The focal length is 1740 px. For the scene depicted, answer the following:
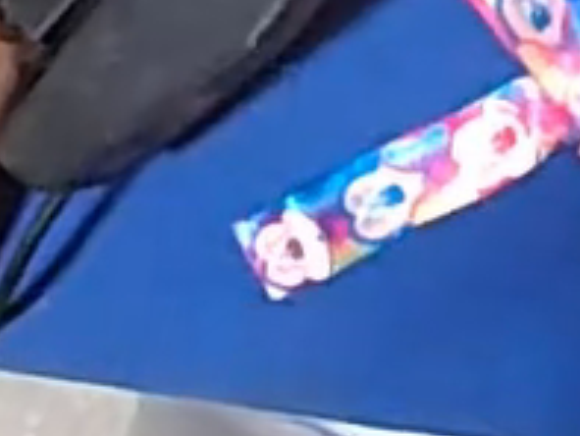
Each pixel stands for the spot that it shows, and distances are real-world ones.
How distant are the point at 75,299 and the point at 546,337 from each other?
107 millimetres

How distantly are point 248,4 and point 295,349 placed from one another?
0.344ft

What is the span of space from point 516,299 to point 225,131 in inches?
2.98

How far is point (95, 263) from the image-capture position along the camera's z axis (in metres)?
0.392

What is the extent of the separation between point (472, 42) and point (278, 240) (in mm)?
62

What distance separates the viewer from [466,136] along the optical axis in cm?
38.0

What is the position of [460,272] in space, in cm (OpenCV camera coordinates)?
(3.8, 1.2, 39.0)

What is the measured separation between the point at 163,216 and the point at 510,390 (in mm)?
89

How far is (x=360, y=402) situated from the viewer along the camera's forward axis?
39.9 cm

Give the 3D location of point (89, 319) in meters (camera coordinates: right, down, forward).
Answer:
(-0.045, 0.023, 0.394)

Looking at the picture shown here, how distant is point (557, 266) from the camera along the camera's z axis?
38.7 centimetres

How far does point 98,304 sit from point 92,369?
1.5 cm

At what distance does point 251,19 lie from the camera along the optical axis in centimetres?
32.0

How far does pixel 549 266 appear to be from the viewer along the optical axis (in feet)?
1.271

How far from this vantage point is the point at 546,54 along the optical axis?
37.1 cm

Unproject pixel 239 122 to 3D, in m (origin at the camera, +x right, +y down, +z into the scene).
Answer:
(-0.011, -0.021, 0.389)

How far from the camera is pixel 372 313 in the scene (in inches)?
15.49

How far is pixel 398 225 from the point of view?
15.17 inches
